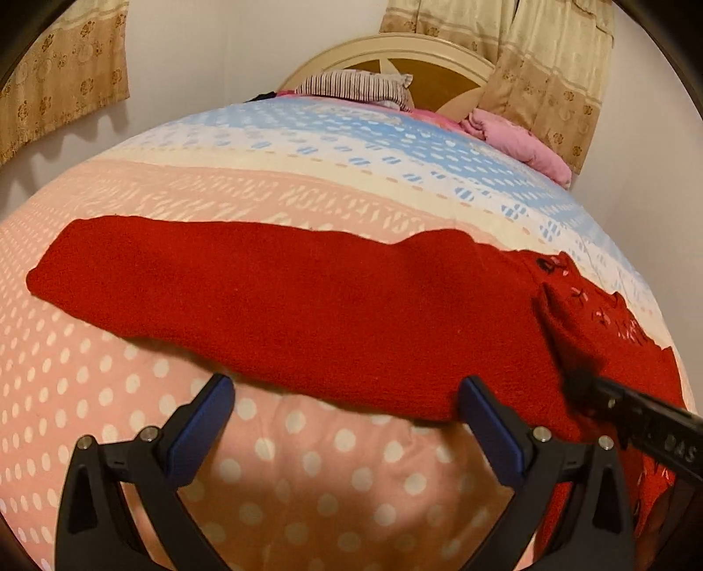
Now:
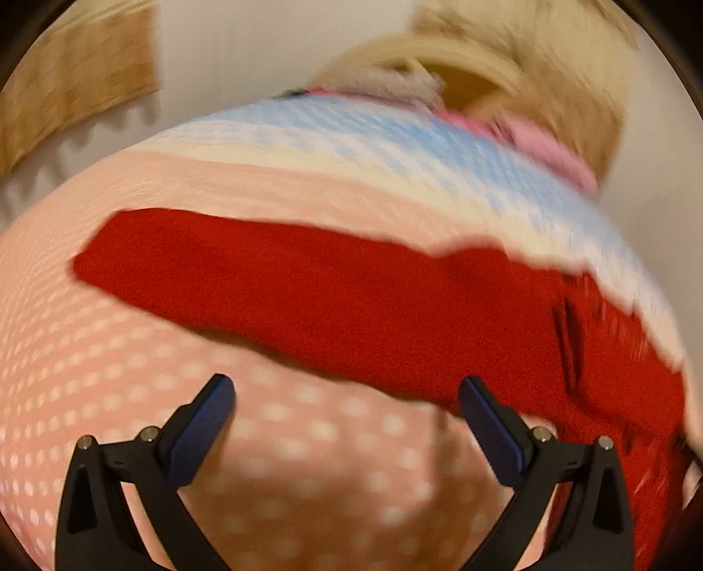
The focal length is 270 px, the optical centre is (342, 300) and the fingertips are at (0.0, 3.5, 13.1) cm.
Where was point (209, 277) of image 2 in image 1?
[153, 285]
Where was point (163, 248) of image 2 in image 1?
[113, 258]
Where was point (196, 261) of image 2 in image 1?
[142, 268]
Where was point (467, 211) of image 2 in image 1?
[434, 204]
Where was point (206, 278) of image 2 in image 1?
[150, 286]
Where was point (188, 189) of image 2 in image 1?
[145, 195]
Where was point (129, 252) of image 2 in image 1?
[81, 263]
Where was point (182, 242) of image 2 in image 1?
[132, 250]
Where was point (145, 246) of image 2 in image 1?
[96, 256]
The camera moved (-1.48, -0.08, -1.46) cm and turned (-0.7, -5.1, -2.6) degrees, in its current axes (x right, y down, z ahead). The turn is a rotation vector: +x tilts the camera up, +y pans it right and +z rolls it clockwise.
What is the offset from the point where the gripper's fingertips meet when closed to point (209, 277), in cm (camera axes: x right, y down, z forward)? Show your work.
Match in image 1: (153, 285)
Lens distortion: too large to triangulate
Depth ≈ 15.3 cm
Right of the camera ≈ -8.3 cm
Down from the camera ≈ -1.4 cm
From the fingertips = (right, down, depth) - fingertips = (-8.3, -1.4, 15.3) - (0.0, 3.5, 13.1) = (-8.3, -4.9, 2.2) cm
Between the fingers? no
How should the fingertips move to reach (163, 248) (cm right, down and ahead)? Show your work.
Match in image 1: (113, 258)
Lens distortion: too large to triangulate
Depth ≈ 16.5 cm
Right of the camera ≈ -13.3 cm
Down from the camera ≈ -3.8 cm
From the fingertips = (right, down, depth) - fingertips = (-13.3, -3.8, 16.5) - (0.0, 3.5, 13.1) = (-13.3, -7.3, 3.4) cm
Between the fingers? no
